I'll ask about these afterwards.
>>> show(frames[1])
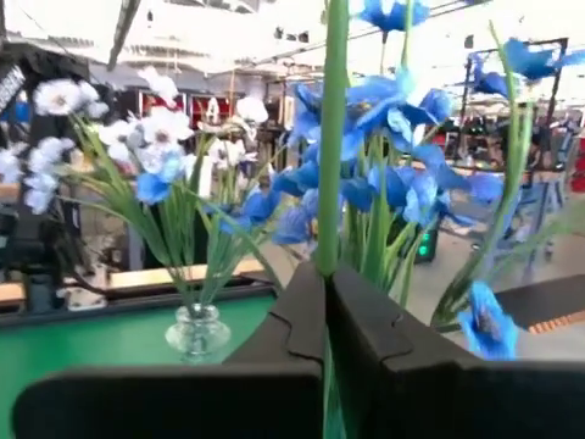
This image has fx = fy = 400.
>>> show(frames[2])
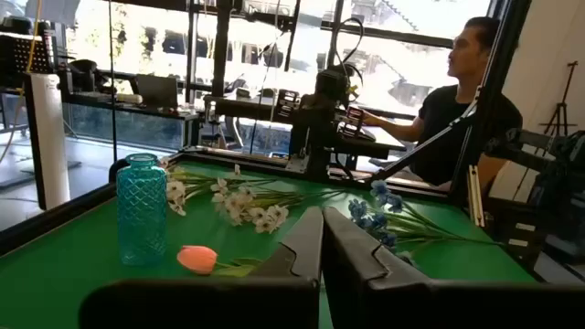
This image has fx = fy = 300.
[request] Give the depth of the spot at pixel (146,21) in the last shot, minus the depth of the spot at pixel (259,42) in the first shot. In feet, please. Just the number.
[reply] -2.5
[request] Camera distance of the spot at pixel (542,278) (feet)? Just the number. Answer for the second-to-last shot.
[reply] 10.5
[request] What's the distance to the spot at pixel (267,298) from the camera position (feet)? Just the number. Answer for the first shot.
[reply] 2.3
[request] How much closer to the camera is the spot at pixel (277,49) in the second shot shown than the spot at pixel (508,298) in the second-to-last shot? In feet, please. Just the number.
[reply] 5.1
